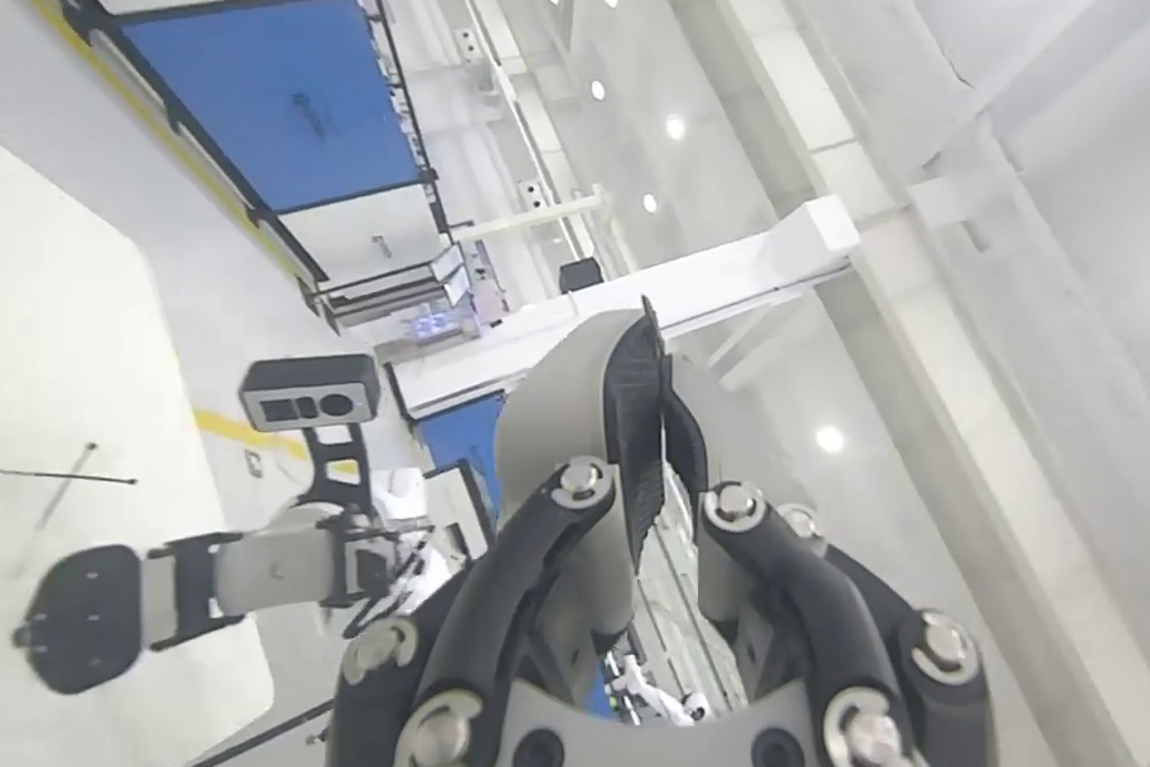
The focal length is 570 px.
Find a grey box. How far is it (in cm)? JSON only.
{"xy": [329, 388], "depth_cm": 34.3}
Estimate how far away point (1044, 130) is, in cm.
227.9
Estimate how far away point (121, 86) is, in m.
1.987
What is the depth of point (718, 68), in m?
3.856
